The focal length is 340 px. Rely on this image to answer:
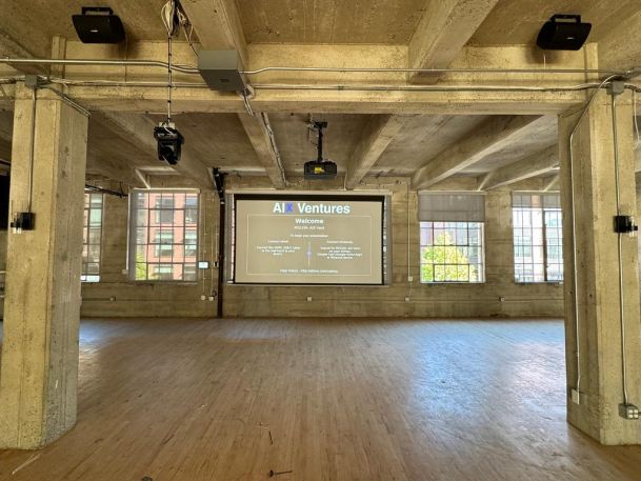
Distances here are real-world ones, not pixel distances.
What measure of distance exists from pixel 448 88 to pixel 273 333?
4.68 meters

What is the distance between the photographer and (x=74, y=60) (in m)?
2.40

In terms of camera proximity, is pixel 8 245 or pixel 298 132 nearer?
pixel 8 245

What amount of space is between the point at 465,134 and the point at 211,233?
5340 mm

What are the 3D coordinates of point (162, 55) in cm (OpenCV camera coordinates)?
(-118, -139, 256)

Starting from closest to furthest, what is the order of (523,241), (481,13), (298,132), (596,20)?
(481,13)
(596,20)
(298,132)
(523,241)

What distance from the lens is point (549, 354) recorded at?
4770 millimetres

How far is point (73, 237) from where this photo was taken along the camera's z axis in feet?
8.77

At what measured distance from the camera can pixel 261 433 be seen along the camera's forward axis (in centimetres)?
256

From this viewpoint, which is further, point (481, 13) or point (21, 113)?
point (21, 113)

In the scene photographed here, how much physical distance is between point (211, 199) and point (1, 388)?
5455 millimetres

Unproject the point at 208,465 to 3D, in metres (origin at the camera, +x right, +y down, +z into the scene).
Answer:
(-0.71, 1.43, 2.17)

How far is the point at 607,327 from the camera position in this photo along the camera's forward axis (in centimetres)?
250

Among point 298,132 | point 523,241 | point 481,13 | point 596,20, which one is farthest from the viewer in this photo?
point 523,241

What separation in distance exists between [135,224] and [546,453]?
25.8 ft

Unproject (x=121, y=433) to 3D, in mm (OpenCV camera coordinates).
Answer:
(-1497, 1449, 2568)

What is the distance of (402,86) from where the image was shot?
2.61 metres

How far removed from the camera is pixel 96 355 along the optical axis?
180 inches

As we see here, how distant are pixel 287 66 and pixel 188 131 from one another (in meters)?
2.66

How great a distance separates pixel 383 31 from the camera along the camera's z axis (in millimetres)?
2436

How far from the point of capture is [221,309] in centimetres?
742

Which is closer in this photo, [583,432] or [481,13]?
[481,13]

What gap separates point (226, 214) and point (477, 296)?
585cm
